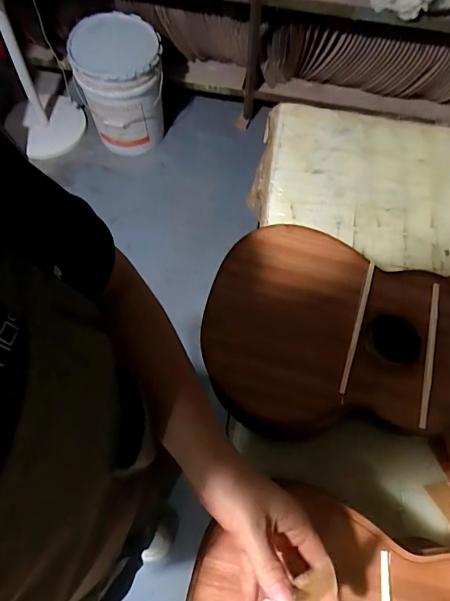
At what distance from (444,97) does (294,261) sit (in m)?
1.468

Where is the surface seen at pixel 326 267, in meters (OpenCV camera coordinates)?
(0.127, -0.042, 0.527)

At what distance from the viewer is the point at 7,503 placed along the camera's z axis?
0.218 metres

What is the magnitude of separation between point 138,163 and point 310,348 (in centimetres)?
151.8

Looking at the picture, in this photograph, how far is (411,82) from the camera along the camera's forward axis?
156.1cm

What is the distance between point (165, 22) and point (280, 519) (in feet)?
6.310

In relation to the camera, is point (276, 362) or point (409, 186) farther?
point (409, 186)

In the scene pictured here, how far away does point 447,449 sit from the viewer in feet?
1.745

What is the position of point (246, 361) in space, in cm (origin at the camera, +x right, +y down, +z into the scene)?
(2.4, 7.0, 48.2)

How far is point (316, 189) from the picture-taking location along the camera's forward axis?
2.329ft

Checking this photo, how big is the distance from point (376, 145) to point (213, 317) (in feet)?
1.530

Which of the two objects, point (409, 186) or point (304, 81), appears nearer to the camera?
point (409, 186)

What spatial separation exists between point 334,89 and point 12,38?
1.212 m

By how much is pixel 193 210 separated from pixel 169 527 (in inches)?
47.30

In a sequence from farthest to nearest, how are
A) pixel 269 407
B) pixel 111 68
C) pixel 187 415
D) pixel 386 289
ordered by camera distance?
pixel 111 68, pixel 386 289, pixel 269 407, pixel 187 415

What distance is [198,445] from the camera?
348 millimetres

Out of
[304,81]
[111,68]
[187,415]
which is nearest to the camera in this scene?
[187,415]

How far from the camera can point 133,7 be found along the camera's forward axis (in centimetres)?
168.3

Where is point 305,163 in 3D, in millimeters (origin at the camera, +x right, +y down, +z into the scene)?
(138, -234, 727)

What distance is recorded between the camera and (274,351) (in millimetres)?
488

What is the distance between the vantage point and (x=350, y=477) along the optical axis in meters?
0.544

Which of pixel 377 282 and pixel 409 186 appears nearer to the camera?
pixel 377 282

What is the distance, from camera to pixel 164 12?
66.79 inches
